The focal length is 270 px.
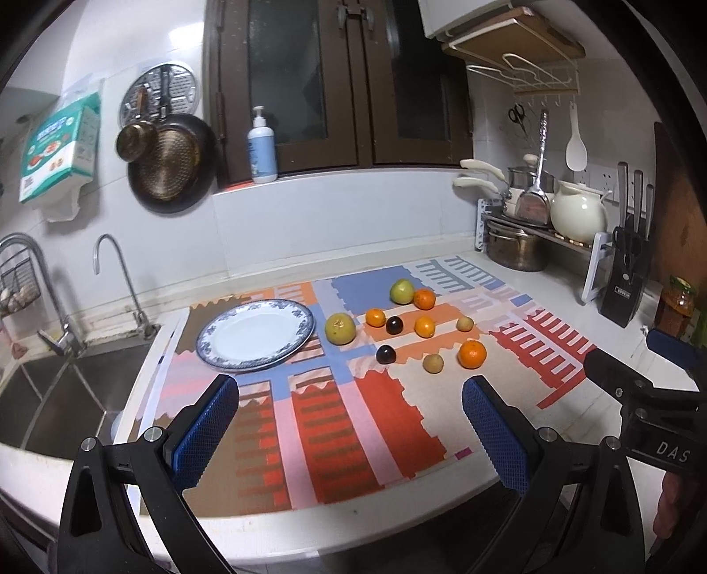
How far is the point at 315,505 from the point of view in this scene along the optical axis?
19.7 cm

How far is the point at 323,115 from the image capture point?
56.7 cm

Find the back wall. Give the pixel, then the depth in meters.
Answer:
(165, 239), 0.514 meters

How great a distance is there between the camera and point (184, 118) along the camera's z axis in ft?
1.280

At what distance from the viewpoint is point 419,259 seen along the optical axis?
0.723 metres

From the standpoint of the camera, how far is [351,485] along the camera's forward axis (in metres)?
0.216

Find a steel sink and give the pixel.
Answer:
[58, 393]

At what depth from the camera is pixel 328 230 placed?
634 millimetres

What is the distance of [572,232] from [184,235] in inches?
34.29

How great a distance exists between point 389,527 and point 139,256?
0.703 metres

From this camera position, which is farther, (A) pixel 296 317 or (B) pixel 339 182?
(B) pixel 339 182

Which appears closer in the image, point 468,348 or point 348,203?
point 468,348

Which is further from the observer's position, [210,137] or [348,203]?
[348,203]

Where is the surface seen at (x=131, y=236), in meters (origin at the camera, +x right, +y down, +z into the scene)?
(-0.519, -0.149, 0.476)

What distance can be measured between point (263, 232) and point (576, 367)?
0.670m

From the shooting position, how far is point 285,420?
0.958ft

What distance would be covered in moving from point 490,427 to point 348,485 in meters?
0.196

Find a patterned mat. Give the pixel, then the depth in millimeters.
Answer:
(336, 424), 285 millimeters

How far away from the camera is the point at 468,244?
2.494 ft

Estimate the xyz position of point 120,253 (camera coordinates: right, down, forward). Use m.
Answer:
(-0.473, -0.096, 0.406)

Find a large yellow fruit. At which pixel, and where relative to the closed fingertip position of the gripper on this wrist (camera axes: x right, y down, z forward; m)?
(340, 328), offset (-0.013, 0.007, 0.269)
